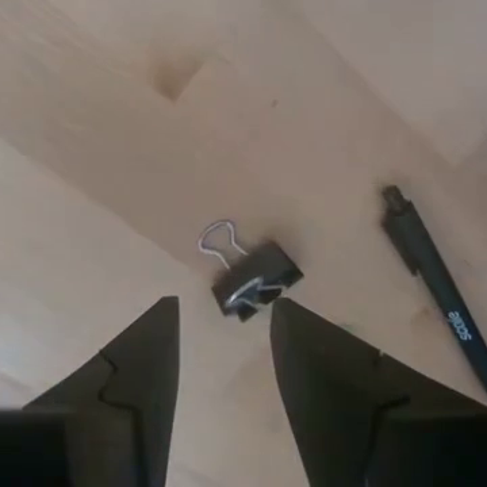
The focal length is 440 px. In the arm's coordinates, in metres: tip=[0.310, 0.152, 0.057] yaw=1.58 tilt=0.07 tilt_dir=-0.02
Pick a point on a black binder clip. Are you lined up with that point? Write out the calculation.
Black binder clip: at (263, 272)
Spot straight below the gripper: (221, 220)
Error right in the picture ~ 0.017 m
Error up in the picture ~ -0.020 m
Picture right, in the arm's axes = (cos(yaw), sin(yaw)) = (cos(1.58), sin(1.58)) = (-0.009, 1.000)
Picture up, in the arm's axes = (-sin(yaw), cos(yaw)) = (-1.000, -0.009)
Move = error right * picture right + error up * picture up = 0.017 * (-0.009, 1.000) + (-0.020) * (-1.000, -0.009) = (0.020, 0.017) m
New position = tip + move = (0.310, 0.152) + (0.020, 0.017) = (0.330, 0.169) m
Length of the move = sqrt(0.020**2 + 0.017**2) = 0.026 m
Lined up (within 0.02 m)? 0.026 >= 0.02, so no
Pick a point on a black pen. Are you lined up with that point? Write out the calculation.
Black pen: at (403, 225)
Spot straight below the gripper: (221, 220)
Error right in the picture ~ 0.069 m
Error up in the picture ~ -0.001 m
Picture right, in the arm's axes = (cos(yaw), sin(yaw)) = (cos(1.58), sin(1.58)) = (-0.009, 1.000)
Picture up, in the arm's axes = (-sin(yaw), cos(yaw)) = (-1.000, -0.009)
Move = error right * picture right + error up * picture up = 0.069 * (-0.009, 1.000) + (-0.001) * (-1.000, -0.009) = (0.000, 0.069) m
New position = tip + move = (0.310, 0.152) + (0.000, 0.069) = (0.310, 0.221) m
Length of the move = sqrt(0.000**2 + 0.069**2) = 0.069 m
Lined up (within 0.02 m)? 0.069 >= 0.02, so no
